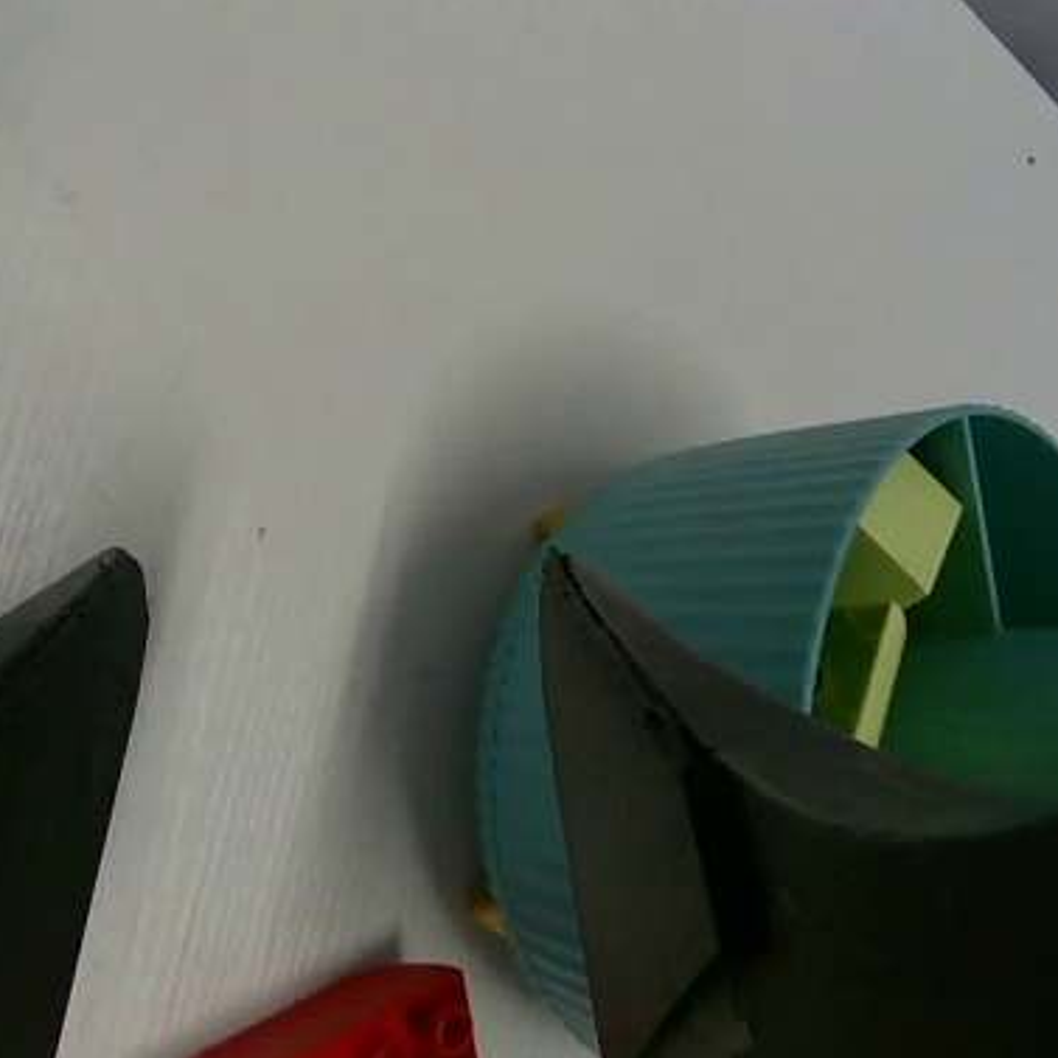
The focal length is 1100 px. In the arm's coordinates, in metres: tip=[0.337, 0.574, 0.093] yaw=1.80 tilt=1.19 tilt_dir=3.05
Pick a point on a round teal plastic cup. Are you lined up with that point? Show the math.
Round teal plastic cup: at (1053, 717)
Going straight down, the gripper lands at: (116, 596)
Error right in the picture: about 0.115 m
Error up in the picture: about -0.020 m
Picture right, in the arm's axes = (cos(yaw), sin(yaw)) = (cos(1.80), sin(1.80)) = (-0.227, 0.974)
Picture up, in the arm's axes = (-sin(yaw), cos(yaw)) = (-0.974, -0.227)
Move = error right * picture right + error up * picture up = 0.115 * (-0.227, 0.974) + (-0.020) * (-0.974, -0.227) = (-0.007, 0.117) m
Goal = tip + move = (0.337, 0.574) + (-0.007, 0.117) = (0.330, 0.691) m
Length of the move = sqrt((-0.007)^2 + 0.117^2) = 0.117 m
Lined up (within 0.02 m)? 0.117 >= 0.02, so no
